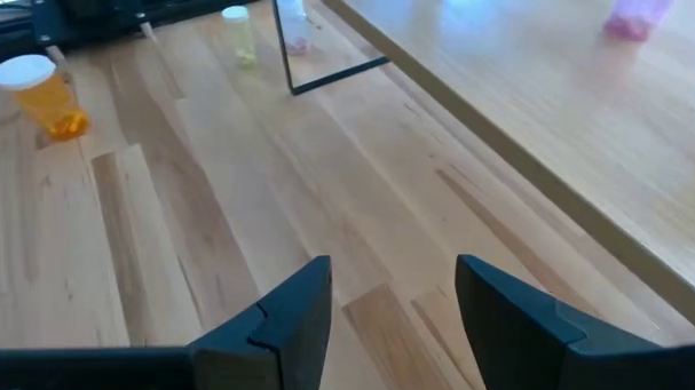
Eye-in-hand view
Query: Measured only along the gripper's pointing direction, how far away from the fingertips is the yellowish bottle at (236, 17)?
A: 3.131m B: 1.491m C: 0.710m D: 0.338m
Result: D
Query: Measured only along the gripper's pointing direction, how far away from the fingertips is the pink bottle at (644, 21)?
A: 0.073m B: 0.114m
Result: B
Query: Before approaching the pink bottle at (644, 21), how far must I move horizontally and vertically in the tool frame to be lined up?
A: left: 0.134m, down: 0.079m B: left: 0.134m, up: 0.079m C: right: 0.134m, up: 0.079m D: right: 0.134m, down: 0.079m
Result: C
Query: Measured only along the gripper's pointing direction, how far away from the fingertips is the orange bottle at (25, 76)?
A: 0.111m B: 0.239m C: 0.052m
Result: B
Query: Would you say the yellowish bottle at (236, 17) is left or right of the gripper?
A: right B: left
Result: B
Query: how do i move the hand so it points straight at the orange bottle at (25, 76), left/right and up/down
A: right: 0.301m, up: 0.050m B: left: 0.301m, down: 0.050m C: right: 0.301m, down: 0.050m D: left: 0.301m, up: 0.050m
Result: D
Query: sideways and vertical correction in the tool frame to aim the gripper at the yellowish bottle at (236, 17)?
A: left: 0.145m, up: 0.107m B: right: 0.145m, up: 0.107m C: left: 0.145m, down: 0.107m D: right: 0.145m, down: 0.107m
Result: A
